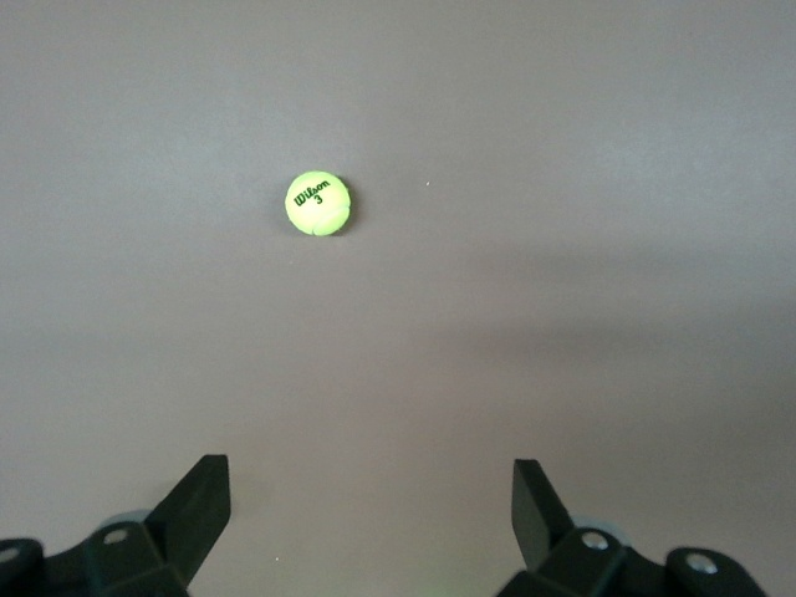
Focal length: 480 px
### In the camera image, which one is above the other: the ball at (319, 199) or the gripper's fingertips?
the ball at (319, 199)

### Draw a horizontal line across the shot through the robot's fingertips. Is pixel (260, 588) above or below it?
below

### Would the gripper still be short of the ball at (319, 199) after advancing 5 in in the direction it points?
yes

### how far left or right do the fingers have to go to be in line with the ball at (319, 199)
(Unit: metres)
left: 0.076 m

